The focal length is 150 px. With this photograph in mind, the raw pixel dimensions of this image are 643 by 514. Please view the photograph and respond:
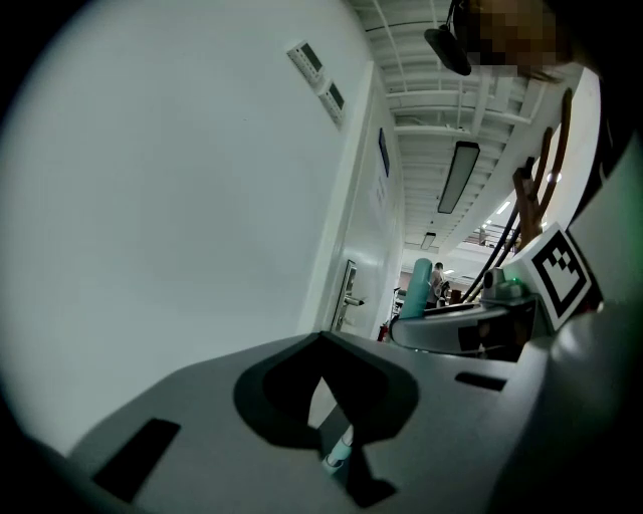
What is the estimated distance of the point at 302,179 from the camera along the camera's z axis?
25.7 cm

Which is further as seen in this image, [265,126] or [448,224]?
[448,224]

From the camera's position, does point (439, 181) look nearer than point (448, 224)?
Yes

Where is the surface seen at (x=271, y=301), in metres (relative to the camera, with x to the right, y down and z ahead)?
(-0.084, 0.076, 0.246)

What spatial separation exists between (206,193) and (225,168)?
0.038 metres

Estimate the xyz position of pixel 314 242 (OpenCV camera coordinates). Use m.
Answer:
(-0.013, -0.031, 0.324)

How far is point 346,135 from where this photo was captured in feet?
1.149

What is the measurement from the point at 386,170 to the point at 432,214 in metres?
2.526

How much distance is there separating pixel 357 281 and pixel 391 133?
1.102m

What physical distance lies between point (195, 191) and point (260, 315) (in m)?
0.197

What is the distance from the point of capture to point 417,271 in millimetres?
135

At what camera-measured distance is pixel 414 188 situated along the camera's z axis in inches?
78.85

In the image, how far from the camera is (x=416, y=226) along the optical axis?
3296mm

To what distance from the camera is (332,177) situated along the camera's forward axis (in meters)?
0.334

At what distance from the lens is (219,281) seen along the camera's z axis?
16.5cm

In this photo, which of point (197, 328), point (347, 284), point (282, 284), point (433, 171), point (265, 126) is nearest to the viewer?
point (197, 328)

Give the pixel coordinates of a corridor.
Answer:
(442, 282)

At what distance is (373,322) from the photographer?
126.5cm

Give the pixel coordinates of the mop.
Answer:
(340, 454)
